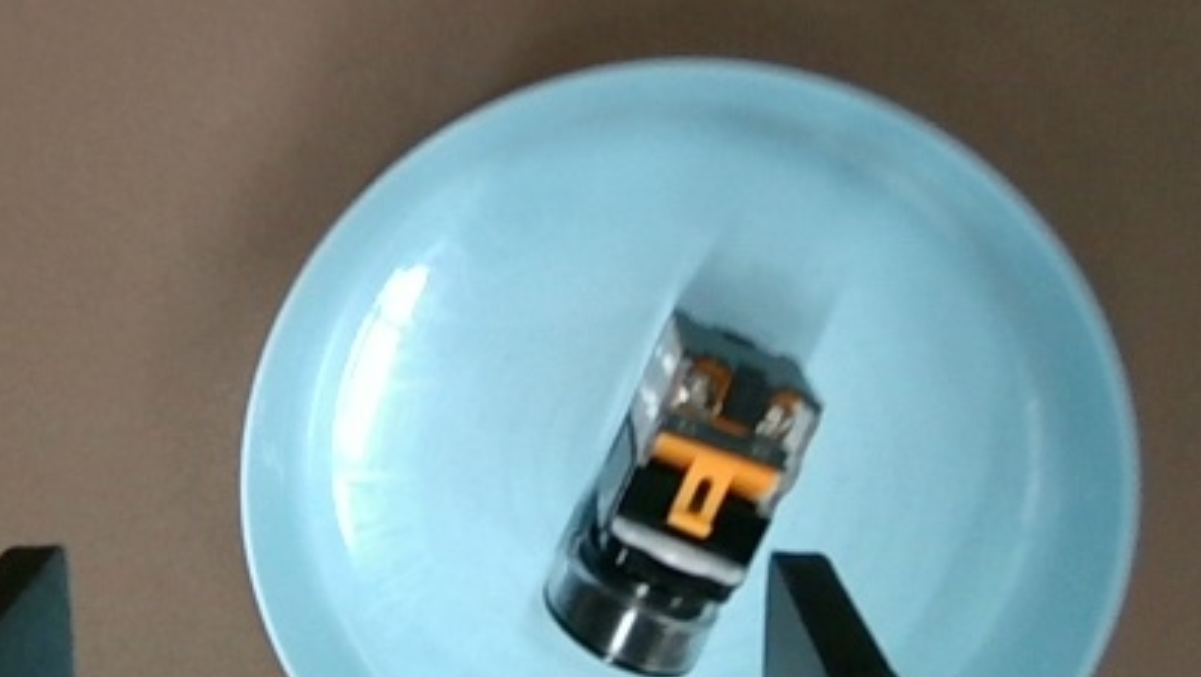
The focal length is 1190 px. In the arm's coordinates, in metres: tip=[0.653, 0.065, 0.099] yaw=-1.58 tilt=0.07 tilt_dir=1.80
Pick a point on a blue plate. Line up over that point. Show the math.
Blue plate: at (467, 327)
Where the gripper would land: (479, 410)
Offset right in the image ~ -0.002 m
Offset up in the image ~ 0.018 m
Image right, in the arm's axes = (cos(yaw), sin(yaw)) = (cos(-1.58), sin(-1.58)) = (-0.009, -1.000)
Image up, in the arm's axes = (-sin(yaw), cos(yaw)) = (1.000, -0.009)
Move = offset right * image right + offset up * image up = -0.002 * (-0.009, -1.000) + 0.018 * (1.000, -0.009) = (0.018, 0.002) m
Target = tip + move = (0.653, 0.065) + (0.018, 0.002) = (0.671, 0.067) m
Distance to move = sqrt(0.018**2 + 0.002**2) = 0.018 m
Lined up already (within 0.02 m)? 0.018 < 0.02, so yes
